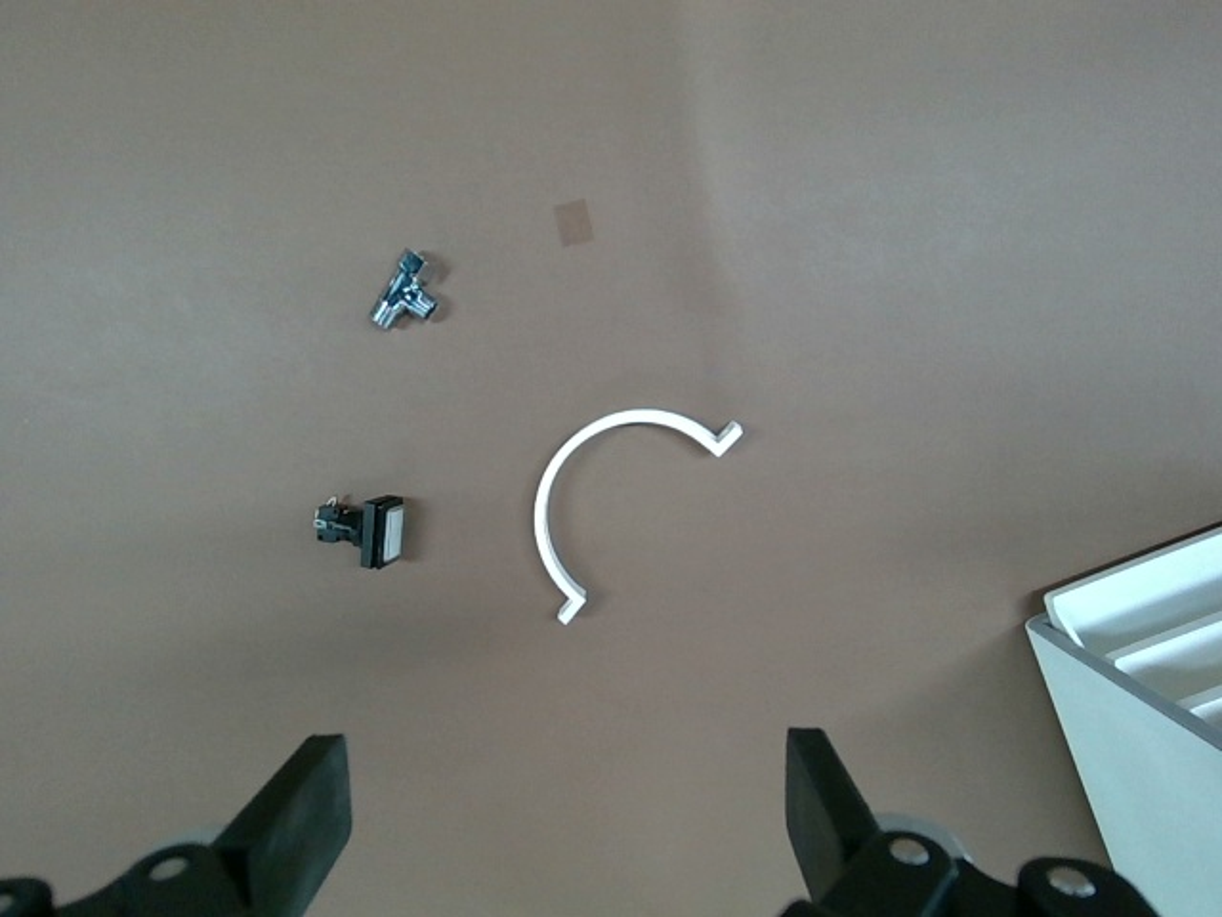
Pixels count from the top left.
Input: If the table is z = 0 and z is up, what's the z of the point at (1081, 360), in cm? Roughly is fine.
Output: 0 centimetres
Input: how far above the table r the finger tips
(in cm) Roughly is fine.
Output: 40 centimetres
